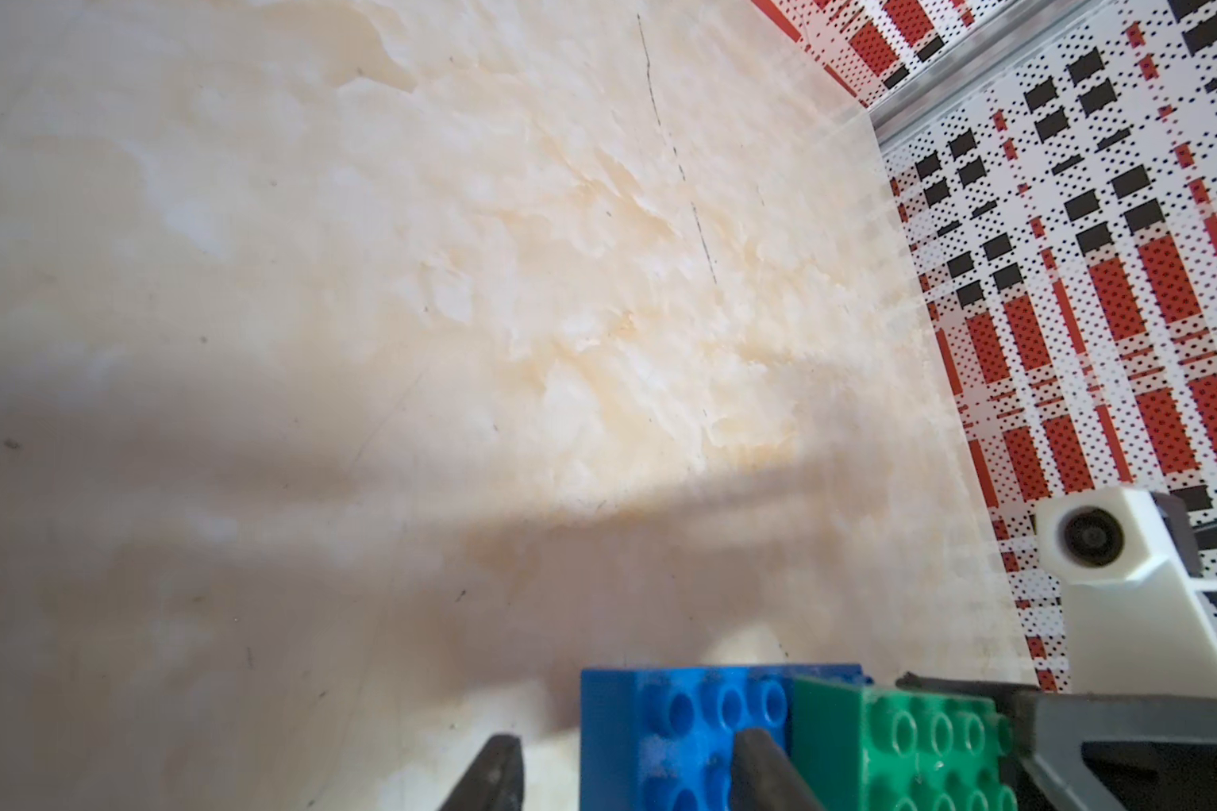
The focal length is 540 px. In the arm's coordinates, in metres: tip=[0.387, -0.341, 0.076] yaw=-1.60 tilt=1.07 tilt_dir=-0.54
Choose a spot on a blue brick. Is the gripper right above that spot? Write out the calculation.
Blue brick: pixel (647, 752)
Going straight down, the gripper lands at: (464, 739)
Gap right in the image ≈ 0.008 m
Gap up in the image ≈ 0.000 m
Image right, in the arm's axes = (cos(yaw), sin(yaw)) = (cos(-1.60), sin(-1.60)) = (-0.029, -1.000)
Image up, in the arm's axes = (-sin(yaw), cos(yaw)) = (1.000, -0.029)
Move = gap right × image right + gap up × image up = 0.008 × (-0.029, -1.000) + 0.000 × (1.000, -0.029) = (0.000, -0.008) m
Target = tip + move = (0.387, -0.341) + (0.000, -0.008) = (0.387, -0.349) m
Distance to move = √(0.000² + (-0.008)²) = 0.008 m
Lined up (within 0.02 m)? 0.008 < 0.02, so yes
